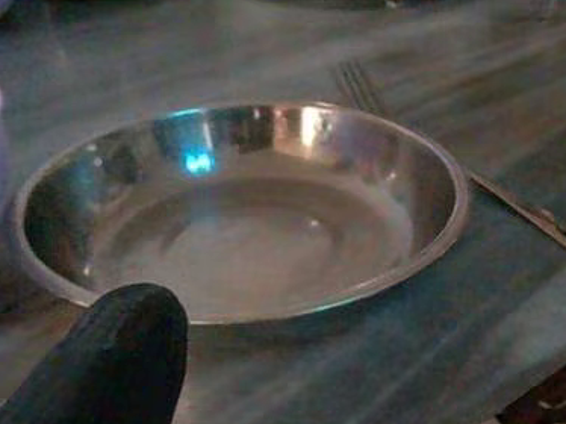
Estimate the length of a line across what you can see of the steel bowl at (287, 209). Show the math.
Actual span: about 15.6 cm
Edges: (13, 231), (467, 196)
Span in the image = sqrt((467 - 13)^2 + (231 - 196)^2) = 455 px
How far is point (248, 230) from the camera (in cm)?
24.8
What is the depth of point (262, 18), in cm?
52.5
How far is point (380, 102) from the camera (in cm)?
36.6
